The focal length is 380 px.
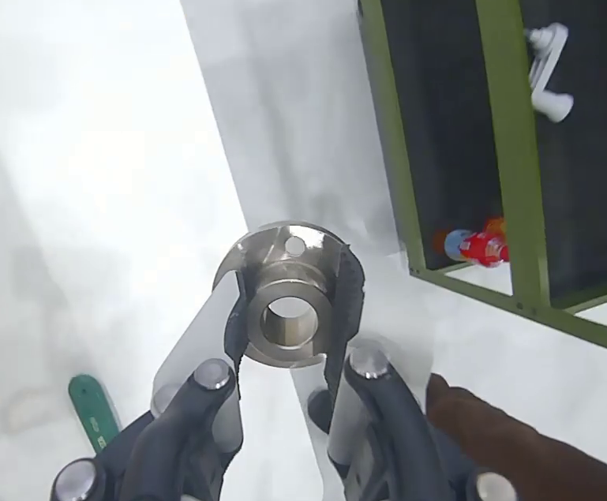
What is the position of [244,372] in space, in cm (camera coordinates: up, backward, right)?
(-8.9, -27.0, -4.5)

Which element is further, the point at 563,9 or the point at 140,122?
the point at 563,9

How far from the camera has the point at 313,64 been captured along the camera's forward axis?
0.86 metres

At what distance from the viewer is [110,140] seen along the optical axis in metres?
0.24

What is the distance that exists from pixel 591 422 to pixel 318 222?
1.11 meters

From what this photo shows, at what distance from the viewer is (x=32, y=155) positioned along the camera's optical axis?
0.754 ft

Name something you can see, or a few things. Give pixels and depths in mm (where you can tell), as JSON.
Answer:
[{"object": "flanged silver metal bushing", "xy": [277, 256]}, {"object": "green metal rack", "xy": [514, 115], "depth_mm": 462}]

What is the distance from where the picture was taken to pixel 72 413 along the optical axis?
0.830 ft

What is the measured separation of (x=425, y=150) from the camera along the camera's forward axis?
764 millimetres

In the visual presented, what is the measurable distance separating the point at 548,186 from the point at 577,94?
5.05 inches

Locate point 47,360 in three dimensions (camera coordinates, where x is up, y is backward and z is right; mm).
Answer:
(-75, -246, -175)

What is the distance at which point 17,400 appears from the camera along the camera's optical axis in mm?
246

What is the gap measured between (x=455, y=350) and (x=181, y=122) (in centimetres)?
97.1

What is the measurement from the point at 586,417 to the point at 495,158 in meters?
0.93

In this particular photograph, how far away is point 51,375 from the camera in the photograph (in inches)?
9.74

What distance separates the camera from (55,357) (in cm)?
24.6

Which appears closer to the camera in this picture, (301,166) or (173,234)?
(173,234)

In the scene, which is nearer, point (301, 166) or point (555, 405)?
point (301, 166)
